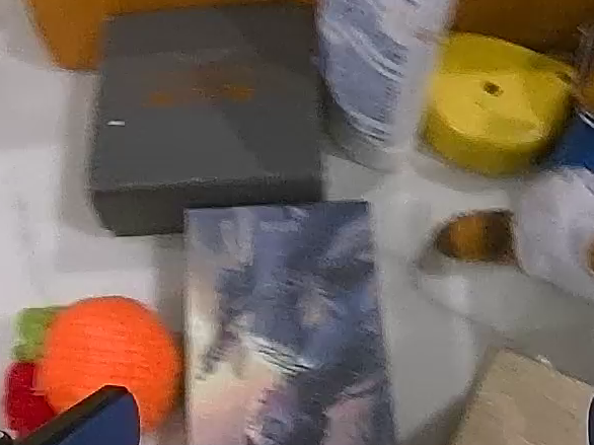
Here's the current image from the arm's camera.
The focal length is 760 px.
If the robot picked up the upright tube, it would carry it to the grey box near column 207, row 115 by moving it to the left in the frame.
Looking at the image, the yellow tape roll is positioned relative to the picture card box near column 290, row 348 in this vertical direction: up.
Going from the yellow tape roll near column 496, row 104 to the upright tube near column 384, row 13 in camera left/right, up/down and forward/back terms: 1.5 inches left, 0.7 inches up and 2.1 inches back.
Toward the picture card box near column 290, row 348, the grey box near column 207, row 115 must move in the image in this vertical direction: down.
